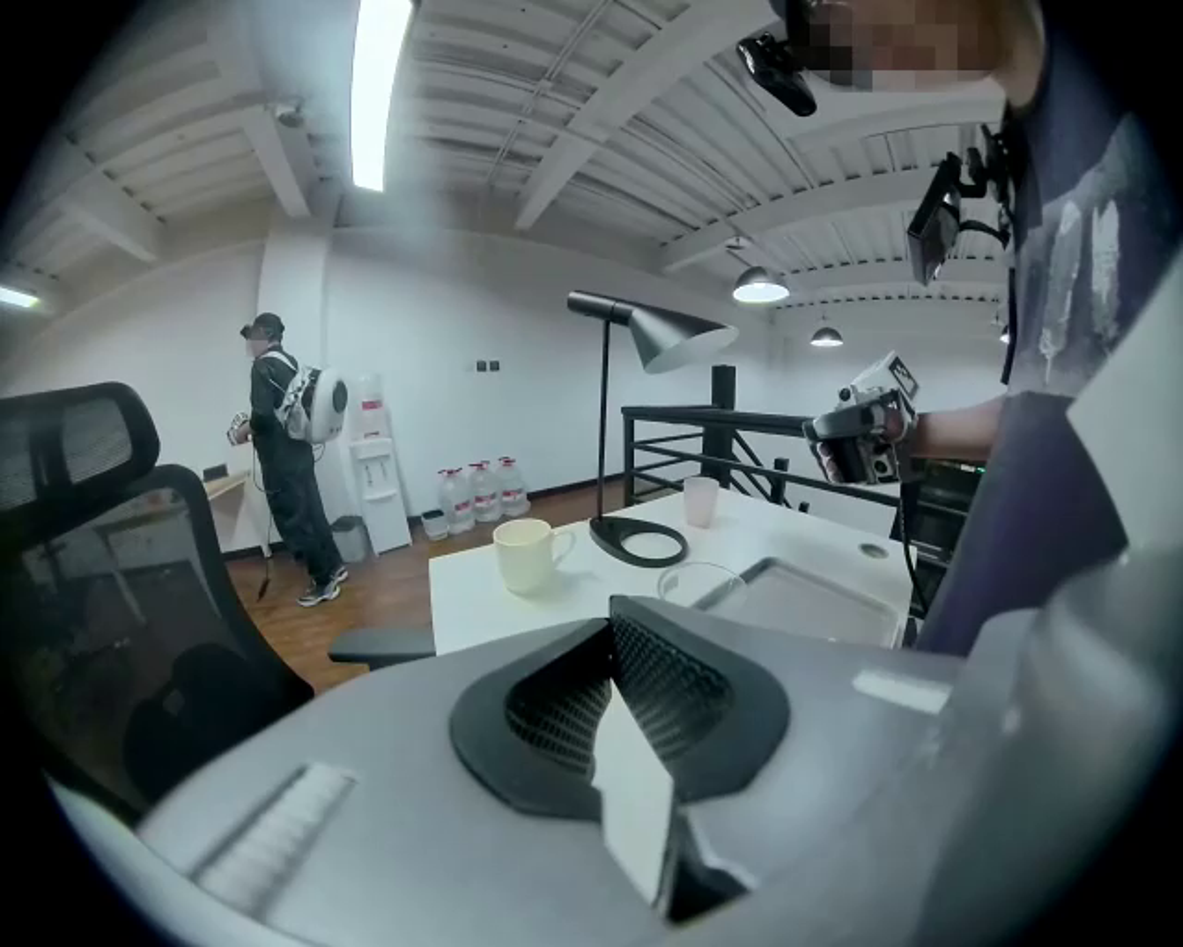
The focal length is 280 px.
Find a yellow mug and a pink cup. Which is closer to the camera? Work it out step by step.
Yellow mug: pixel (527, 555), depth ~ 37.8 cm
Pink cup: pixel (697, 500), depth ~ 57.4 cm
Compare the depths: 37.8 < 57.4
Closer to the camera: yellow mug
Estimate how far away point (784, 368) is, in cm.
392.0
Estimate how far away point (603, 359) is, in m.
0.494
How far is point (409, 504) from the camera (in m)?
2.082
